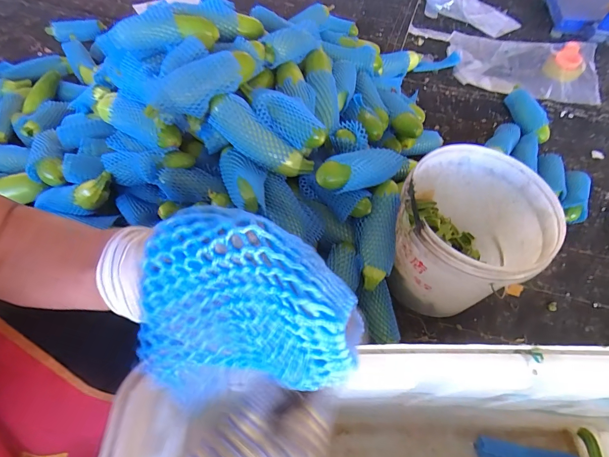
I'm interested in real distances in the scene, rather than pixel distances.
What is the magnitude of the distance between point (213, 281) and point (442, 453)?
60.2 cm

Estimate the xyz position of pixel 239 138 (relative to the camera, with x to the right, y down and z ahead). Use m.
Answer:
(-0.115, -0.160, 0.595)

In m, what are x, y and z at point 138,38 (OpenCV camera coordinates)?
(-0.331, -0.379, 0.666)

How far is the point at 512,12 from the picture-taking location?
149.0 cm

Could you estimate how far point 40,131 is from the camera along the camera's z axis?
0.831m

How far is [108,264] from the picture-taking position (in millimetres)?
221

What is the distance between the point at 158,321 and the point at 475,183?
2.156 feet

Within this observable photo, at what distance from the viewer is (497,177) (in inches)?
25.00

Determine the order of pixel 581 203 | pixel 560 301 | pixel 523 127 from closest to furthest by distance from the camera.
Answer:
1. pixel 560 301
2. pixel 581 203
3. pixel 523 127

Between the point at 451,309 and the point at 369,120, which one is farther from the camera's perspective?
the point at 369,120

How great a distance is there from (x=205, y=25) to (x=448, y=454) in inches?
35.88

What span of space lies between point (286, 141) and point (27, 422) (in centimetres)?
50.3

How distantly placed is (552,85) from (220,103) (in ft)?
3.888

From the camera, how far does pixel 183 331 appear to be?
7.06 inches

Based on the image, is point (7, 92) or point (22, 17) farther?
point (22, 17)

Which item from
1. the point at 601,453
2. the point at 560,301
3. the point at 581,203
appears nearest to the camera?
the point at 601,453

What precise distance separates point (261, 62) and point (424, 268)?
0.505 m

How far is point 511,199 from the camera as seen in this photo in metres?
0.647

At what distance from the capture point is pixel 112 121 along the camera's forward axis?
688 millimetres

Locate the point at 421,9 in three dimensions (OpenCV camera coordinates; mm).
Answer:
(497, -932, 1422)

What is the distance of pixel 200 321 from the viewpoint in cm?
17.9

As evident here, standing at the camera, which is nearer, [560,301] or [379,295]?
[379,295]

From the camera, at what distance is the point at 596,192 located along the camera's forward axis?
899 millimetres
